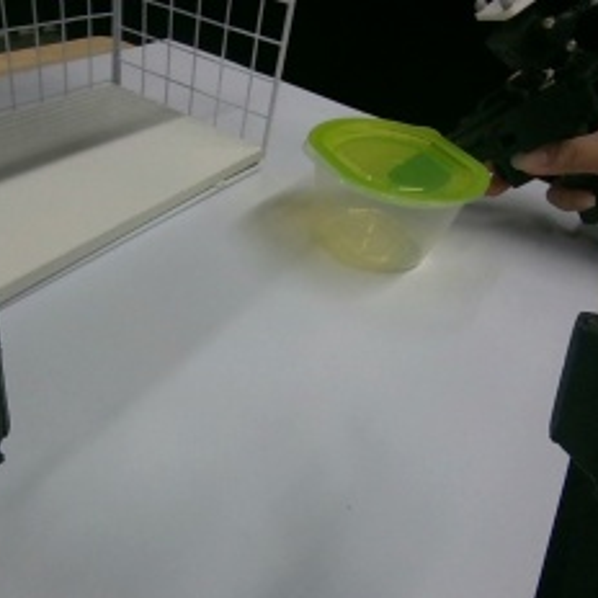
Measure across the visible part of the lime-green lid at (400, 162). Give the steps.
True size ≈ 10.9 cm
Edge pixels: (309, 146), (488, 179)
Size in pixels = √((488 - 309)² + (179 - 146)²) = 182 px
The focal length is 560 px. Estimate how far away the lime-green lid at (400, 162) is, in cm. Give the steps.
Depth = focal length × true size / size in pixels = 560 × 10.9 / 182 = 33.5 cm
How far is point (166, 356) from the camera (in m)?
0.264
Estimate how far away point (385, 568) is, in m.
0.200
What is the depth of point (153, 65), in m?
0.561
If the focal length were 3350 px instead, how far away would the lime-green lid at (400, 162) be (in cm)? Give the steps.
Depth = focal length × true size / size in pixels = 3350 × 10.9 / 182 = 200.6 cm
